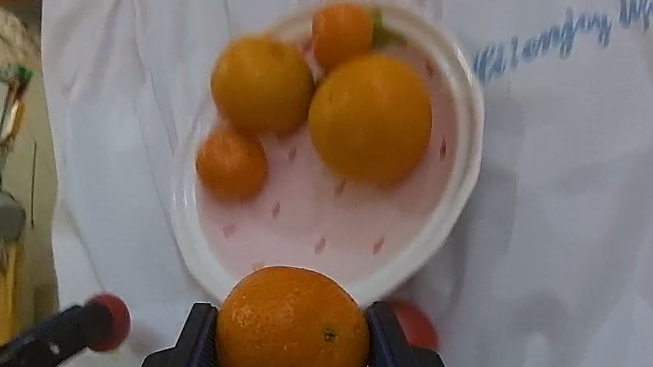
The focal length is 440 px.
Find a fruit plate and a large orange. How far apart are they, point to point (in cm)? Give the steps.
Fruit plate: pixel (365, 236), depth ≈ 22.3 cm
Large orange: pixel (291, 334), depth ≈ 10.0 cm
Difference in the image plane ≈ 4.1 cm
Depth difference = 22.3 − 10.0 = 12.3 cm
Straight-line distance = √(difference in the image plane² + depth difference²) = √(4.1² + 12.3²) = 13.0 cm
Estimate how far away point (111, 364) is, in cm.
28.3
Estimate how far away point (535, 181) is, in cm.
17.0
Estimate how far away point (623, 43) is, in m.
0.155
